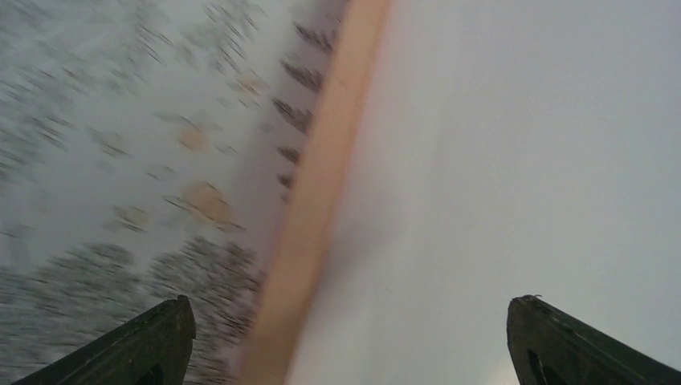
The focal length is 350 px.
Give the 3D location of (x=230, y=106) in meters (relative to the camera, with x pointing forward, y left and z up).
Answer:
(0.139, 0.045, 0.034)

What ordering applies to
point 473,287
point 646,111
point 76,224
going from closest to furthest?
point 76,224, point 473,287, point 646,111

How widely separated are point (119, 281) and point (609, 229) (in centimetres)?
22.0

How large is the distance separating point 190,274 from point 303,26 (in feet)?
0.37

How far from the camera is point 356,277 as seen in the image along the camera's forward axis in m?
0.14

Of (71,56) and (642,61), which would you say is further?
(642,61)

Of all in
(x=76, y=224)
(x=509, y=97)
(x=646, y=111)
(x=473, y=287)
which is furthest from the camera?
(x=646, y=111)

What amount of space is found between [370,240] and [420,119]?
0.06 metres

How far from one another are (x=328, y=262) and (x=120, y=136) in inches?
3.59

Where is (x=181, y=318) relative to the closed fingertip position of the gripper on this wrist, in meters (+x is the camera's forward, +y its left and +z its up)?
(-0.004, 0.044, 0.001)

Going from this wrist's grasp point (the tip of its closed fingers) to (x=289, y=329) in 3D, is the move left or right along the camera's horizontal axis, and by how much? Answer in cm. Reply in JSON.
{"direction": "left", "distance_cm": 2.1}

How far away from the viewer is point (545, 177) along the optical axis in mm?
170

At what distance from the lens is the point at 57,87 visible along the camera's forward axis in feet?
0.41

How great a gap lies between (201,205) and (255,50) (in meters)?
0.07

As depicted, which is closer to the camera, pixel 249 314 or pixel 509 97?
pixel 249 314

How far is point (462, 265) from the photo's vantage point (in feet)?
0.49

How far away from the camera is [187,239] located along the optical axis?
0.13 meters

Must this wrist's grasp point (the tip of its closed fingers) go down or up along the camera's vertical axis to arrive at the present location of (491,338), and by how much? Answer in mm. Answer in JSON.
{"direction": "down", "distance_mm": 29}

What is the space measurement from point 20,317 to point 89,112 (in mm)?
72

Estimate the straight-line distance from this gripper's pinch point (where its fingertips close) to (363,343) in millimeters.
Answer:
47

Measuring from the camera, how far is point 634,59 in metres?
0.20

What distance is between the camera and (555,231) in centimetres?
16.6

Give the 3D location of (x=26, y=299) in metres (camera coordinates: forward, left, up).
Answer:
(0.113, 0.103, -0.035)

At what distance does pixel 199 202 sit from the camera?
0.13 meters

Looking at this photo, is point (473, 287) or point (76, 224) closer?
point (76, 224)

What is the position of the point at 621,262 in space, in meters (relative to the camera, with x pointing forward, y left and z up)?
(0.172, -0.140, -0.036)

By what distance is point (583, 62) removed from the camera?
0.19 meters
